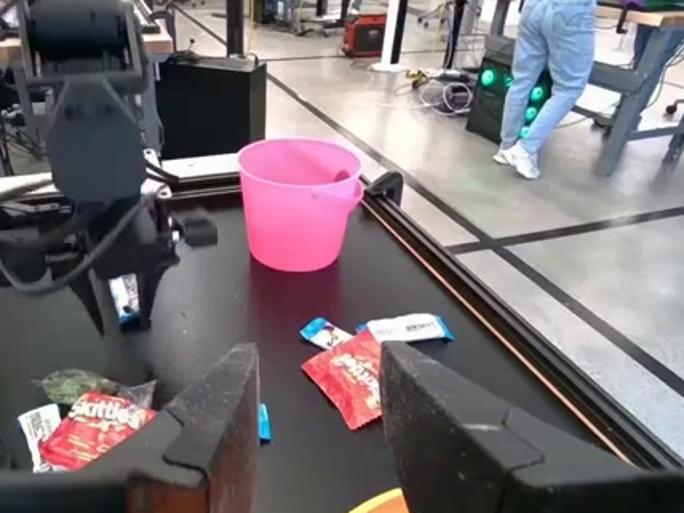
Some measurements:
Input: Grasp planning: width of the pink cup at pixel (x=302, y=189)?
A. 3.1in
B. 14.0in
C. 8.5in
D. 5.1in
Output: D. 5.1in
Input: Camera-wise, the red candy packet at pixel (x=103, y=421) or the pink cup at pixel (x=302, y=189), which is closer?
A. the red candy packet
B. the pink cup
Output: A. the red candy packet
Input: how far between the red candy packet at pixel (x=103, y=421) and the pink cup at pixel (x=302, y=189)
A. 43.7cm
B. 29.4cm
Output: B. 29.4cm
